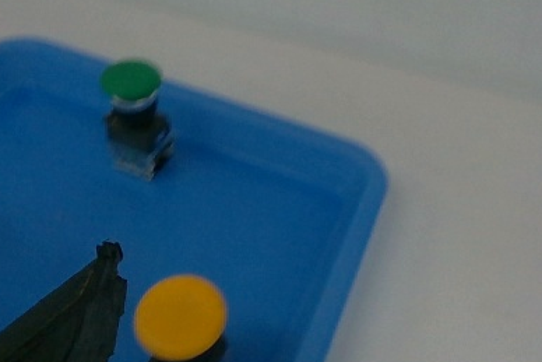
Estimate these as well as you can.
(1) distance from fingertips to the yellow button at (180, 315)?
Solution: 157 millimeters
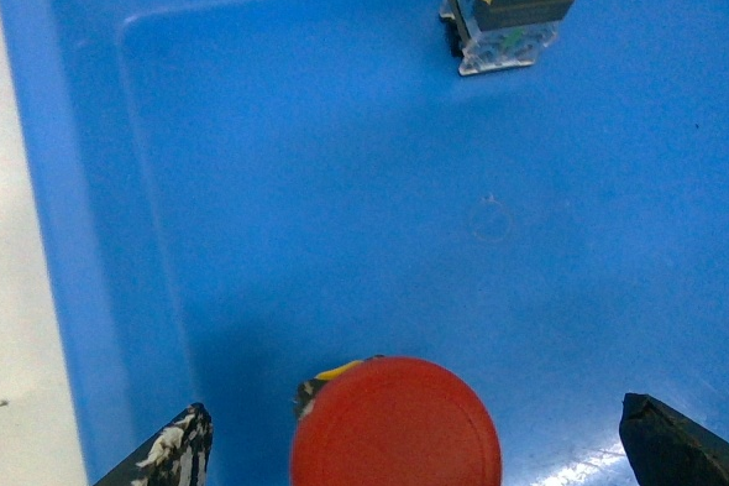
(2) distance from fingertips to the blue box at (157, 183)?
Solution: 120 millimeters
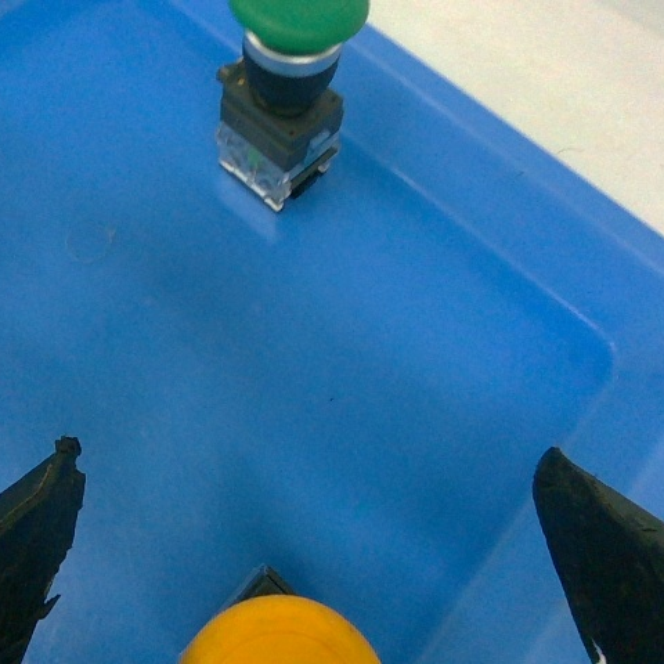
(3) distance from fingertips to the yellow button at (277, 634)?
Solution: 27 millimeters
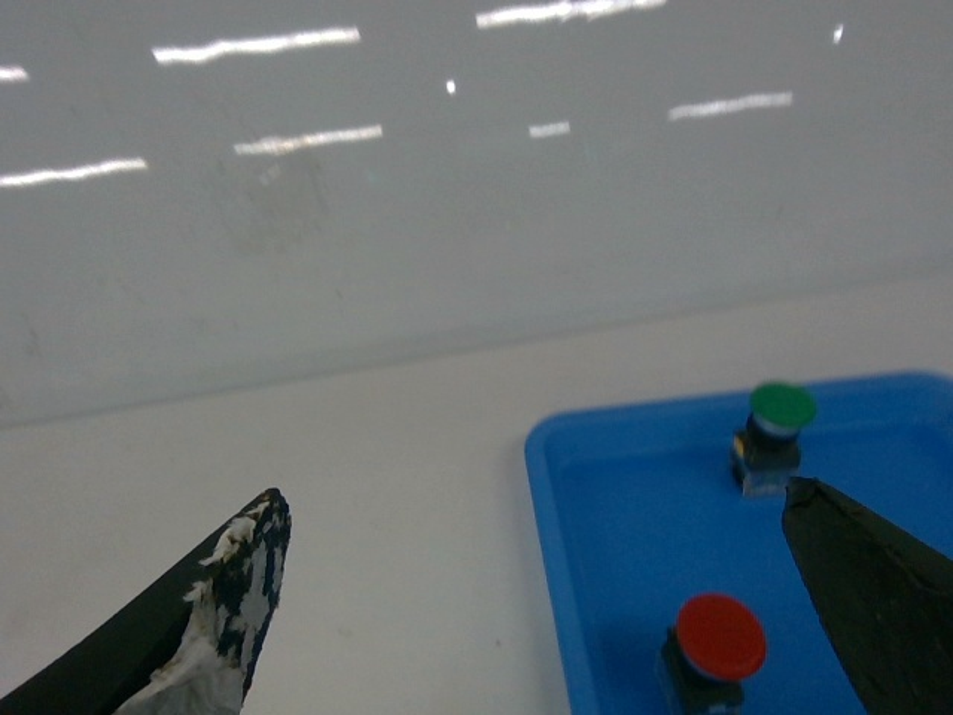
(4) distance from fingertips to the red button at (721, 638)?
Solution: 205 millimeters
